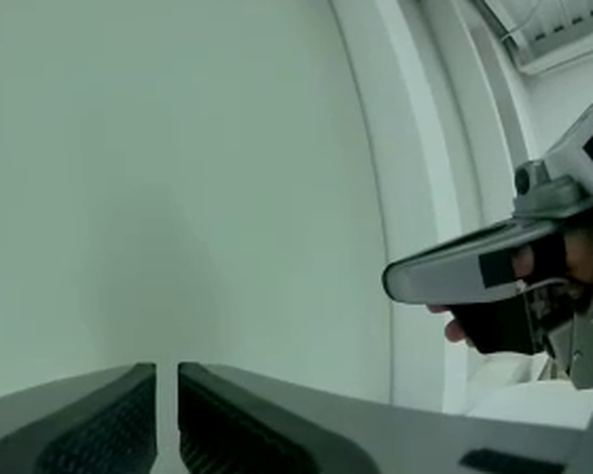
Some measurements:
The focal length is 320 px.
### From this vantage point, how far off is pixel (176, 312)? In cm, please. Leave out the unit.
58.0

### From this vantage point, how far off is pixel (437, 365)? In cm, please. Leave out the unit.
104.2

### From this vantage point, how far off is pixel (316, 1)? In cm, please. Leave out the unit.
107.5

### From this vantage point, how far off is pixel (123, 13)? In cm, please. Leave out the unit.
54.5

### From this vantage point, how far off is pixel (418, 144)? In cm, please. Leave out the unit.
103.6

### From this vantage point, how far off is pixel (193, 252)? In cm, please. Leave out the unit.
61.7

